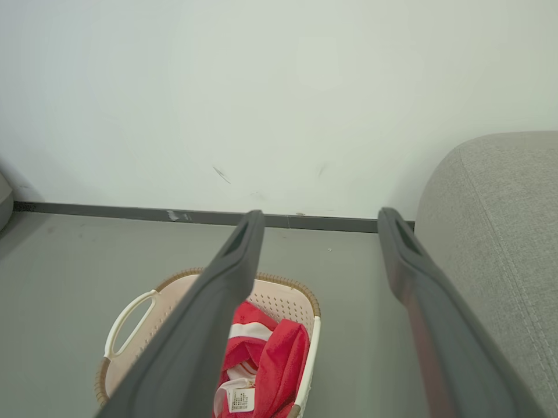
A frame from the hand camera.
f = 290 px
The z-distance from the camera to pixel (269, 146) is 64.6 cm.
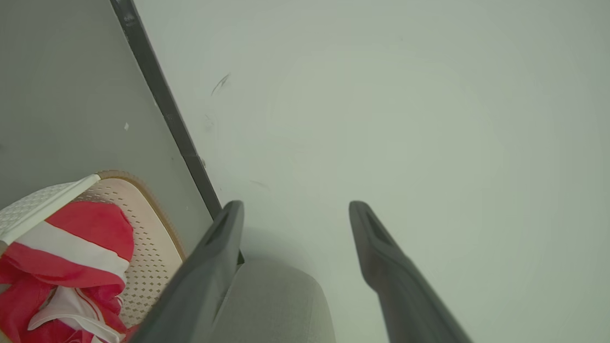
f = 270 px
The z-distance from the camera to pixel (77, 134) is 44.3 cm.
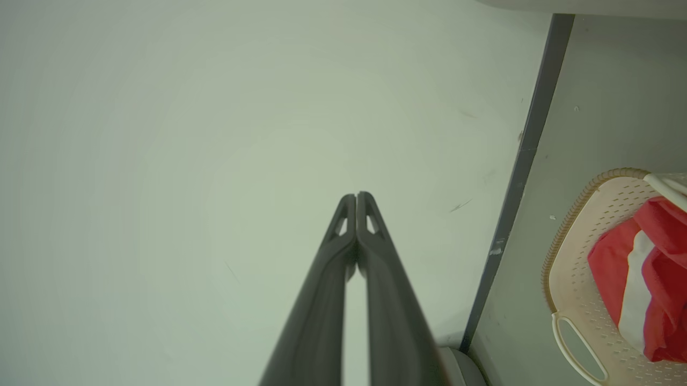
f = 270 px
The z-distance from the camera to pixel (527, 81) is 54.3 cm.
